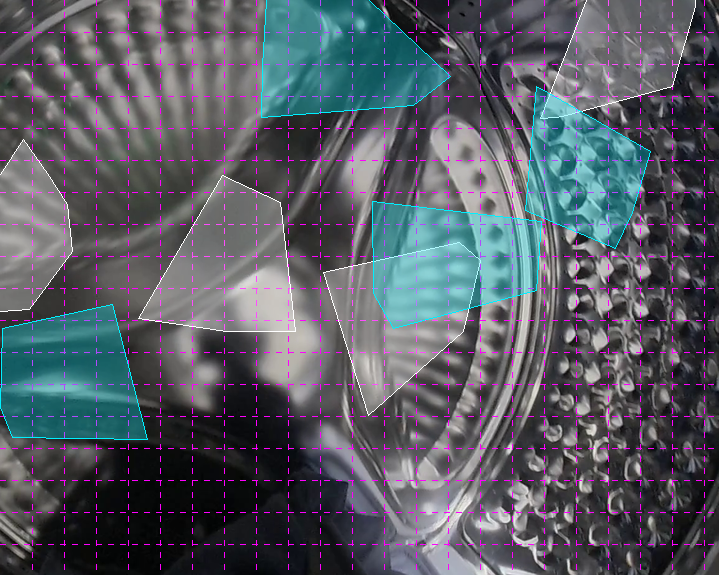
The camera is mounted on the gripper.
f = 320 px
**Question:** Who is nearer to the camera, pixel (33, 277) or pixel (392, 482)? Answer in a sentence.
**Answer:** Pixel (33, 277) sits closer.

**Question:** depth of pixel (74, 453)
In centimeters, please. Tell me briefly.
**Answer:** 12 centimeters, roughly.

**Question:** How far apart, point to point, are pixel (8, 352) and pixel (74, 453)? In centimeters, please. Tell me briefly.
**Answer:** Roughly 7 centimeters in a straight line.

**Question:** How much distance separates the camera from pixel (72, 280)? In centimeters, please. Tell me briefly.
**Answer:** 12 centimeters, roughly.

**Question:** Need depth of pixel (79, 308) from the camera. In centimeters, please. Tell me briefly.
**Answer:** Maybe 12 centimeters.

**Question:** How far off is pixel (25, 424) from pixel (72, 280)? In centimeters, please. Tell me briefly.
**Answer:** About 9 centimeters, straight-line.

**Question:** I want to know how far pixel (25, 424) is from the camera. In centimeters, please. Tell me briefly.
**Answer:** Around 11 centimeters.

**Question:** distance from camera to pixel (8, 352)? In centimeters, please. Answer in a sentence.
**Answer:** Its depth is about 10 centimeters.

